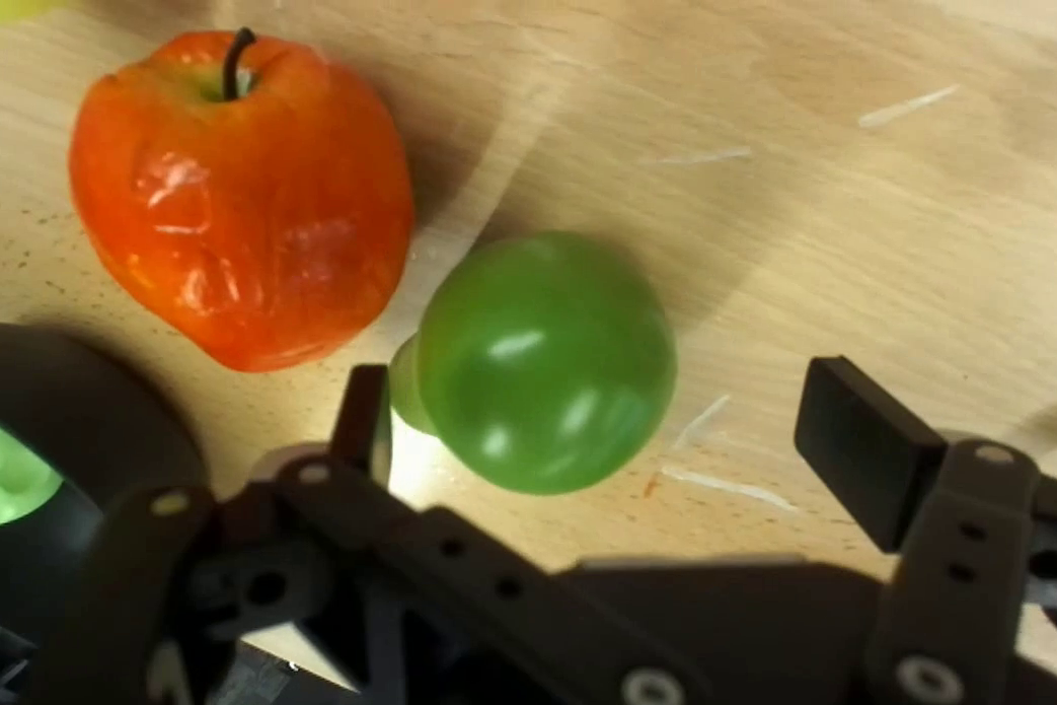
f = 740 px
If you had to point to where the black bowl seen at (52, 392) is, would you point right or left of centre?
1) right 2) left
2)

Splitting the image down the middle, would the left piece hold more or less of the black bowl seen at (52, 392) than the right piece?
1) less 2) more
2)

